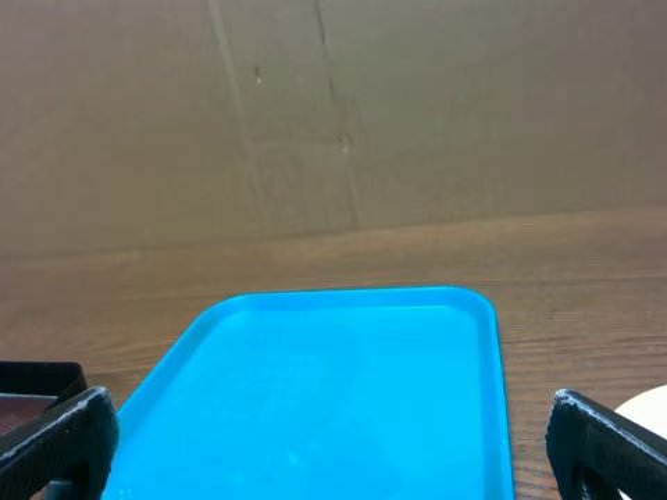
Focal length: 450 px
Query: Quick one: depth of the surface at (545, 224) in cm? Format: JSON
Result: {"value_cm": 55.2}
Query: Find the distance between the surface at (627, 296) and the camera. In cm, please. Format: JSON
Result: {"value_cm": 39.7}
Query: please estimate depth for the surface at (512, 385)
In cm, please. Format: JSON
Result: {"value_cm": 33.2}
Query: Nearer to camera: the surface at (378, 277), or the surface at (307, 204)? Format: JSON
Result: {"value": "surface at (378, 277)"}
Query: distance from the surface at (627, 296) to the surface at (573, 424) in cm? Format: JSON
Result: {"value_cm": 37.7}
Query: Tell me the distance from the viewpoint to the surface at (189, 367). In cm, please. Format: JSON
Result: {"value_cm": 42.9}
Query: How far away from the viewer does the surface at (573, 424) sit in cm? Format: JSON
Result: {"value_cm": 8.6}
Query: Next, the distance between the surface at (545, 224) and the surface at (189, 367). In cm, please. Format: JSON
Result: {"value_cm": 44.0}
